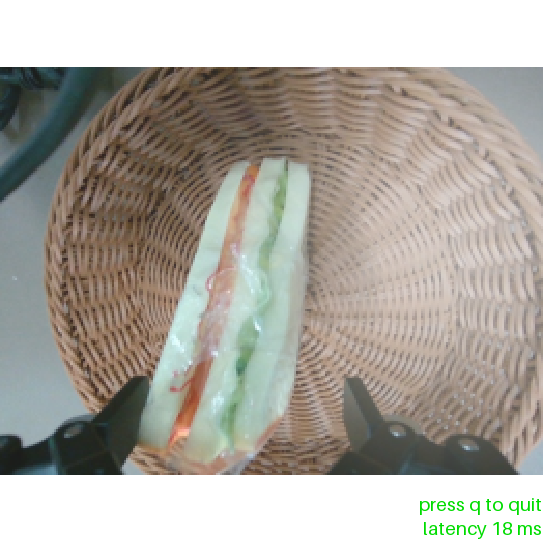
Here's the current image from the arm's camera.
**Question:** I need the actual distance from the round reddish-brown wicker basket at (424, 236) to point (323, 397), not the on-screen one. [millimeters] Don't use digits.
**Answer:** one hundred twenty-seven millimetres

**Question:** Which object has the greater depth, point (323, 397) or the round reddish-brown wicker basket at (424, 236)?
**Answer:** point (323, 397)

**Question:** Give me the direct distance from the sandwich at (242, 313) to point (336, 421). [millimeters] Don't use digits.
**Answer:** one hundred forty-two millimetres

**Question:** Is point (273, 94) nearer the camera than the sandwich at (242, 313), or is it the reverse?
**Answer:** the sandwich at (242, 313)

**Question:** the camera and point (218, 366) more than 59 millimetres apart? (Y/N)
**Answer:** Y

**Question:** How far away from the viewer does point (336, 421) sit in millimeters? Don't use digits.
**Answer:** two hundred thirty-two millimetres

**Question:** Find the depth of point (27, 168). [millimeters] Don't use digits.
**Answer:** two hundred fifty-two millimetres

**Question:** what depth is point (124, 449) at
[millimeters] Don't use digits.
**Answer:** one hundred twenty-three millimetres

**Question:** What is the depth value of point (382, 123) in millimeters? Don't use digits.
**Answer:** one hundred sixty-three millimetres

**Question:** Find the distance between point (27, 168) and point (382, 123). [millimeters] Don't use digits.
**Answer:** two hundred sixty millimetres

